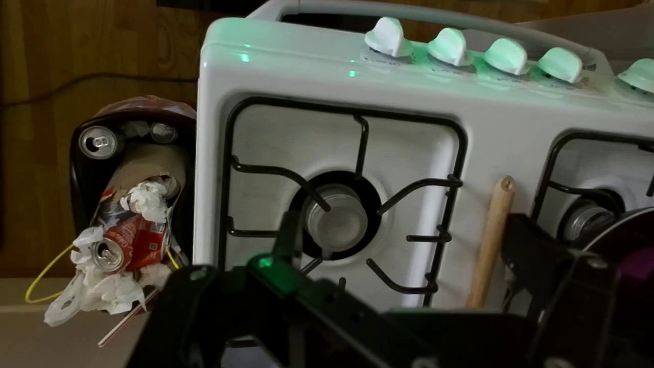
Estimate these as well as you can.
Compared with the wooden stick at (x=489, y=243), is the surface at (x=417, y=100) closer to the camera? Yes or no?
yes
